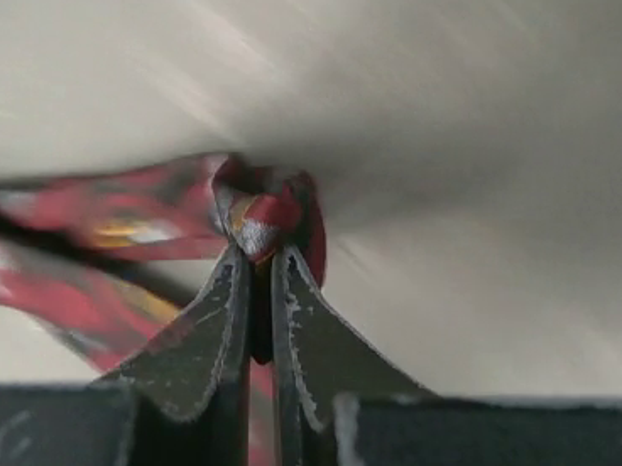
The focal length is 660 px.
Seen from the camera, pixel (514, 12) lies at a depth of 20.8 cm.
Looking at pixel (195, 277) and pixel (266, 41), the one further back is pixel (195, 277).
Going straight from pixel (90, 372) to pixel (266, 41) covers 19.3 cm.
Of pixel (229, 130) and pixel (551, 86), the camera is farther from pixel (229, 130).
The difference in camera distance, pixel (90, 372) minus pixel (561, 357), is 11.1 cm.
